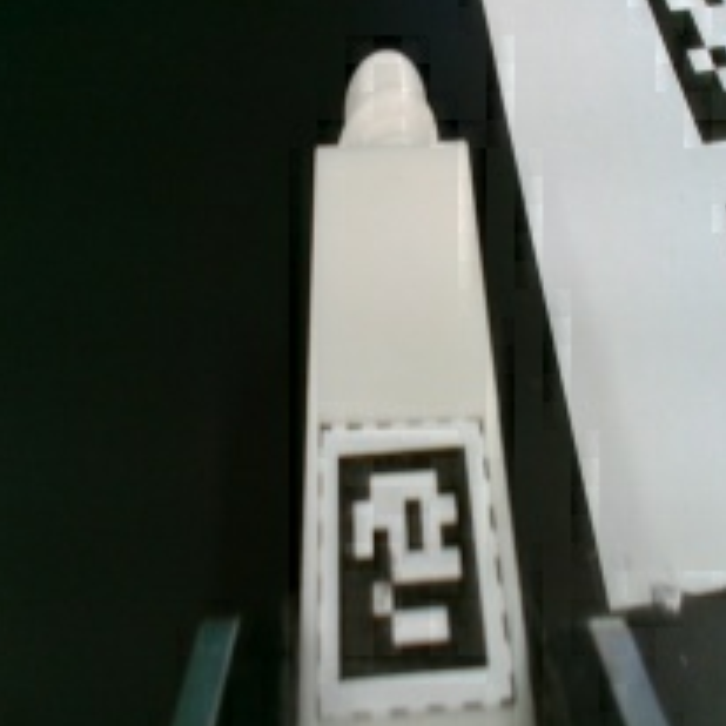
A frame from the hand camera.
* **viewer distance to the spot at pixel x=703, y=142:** 6.0 inches
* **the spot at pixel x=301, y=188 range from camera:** 6.1 inches
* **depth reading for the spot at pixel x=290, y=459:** 4.9 inches
